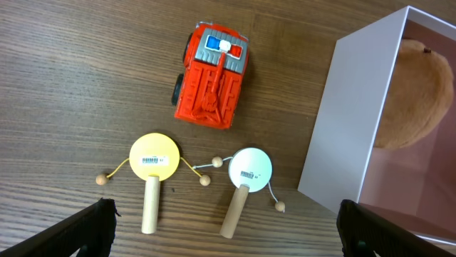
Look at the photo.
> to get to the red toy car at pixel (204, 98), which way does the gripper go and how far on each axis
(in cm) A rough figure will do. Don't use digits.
left by two centimetres; up by one centimetre; forward by ten centimetres
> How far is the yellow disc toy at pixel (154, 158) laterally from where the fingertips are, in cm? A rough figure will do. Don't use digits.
left by eight centimetres
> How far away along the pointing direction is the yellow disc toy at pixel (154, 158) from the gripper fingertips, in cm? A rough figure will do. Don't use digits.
thirteen centimetres
